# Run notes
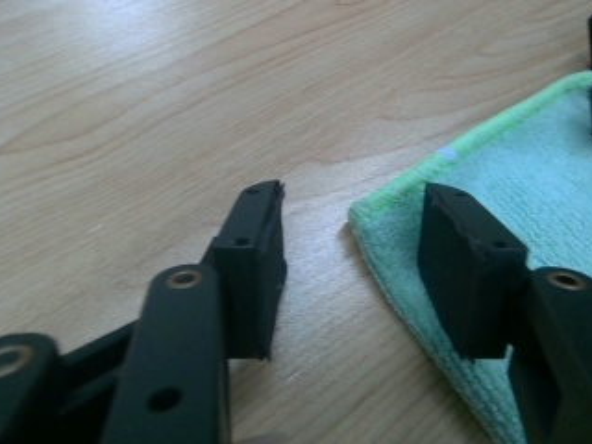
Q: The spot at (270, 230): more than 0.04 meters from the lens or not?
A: Yes
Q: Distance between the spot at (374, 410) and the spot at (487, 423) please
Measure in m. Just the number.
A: 0.025
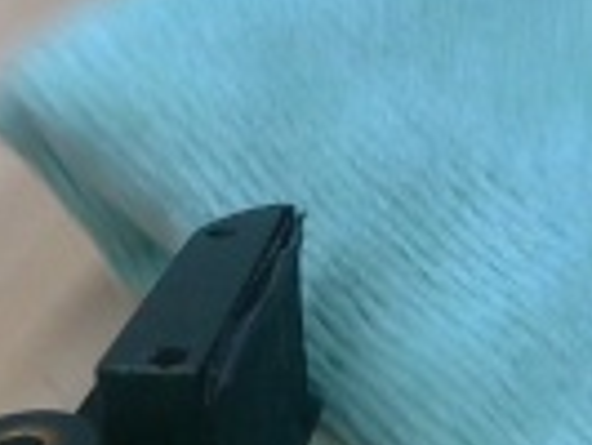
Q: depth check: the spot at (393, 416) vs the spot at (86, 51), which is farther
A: spot at (86, 51)
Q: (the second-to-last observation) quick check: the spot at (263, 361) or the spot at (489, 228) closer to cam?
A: spot at (489, 228)
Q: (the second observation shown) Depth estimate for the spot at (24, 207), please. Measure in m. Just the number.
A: 0.156
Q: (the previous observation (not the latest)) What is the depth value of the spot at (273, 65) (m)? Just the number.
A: 0.138
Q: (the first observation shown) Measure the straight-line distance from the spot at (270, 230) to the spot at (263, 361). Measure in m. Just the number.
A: 0.035
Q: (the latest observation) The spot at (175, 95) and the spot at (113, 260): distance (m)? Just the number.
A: 0.025
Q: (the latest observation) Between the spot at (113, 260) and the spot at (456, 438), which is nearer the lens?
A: spot at (456, 438)
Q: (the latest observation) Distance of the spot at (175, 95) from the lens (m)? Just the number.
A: 0.112
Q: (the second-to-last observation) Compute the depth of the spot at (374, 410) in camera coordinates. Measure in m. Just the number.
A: 0.095
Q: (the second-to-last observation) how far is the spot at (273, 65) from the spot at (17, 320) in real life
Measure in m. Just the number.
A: 0.104
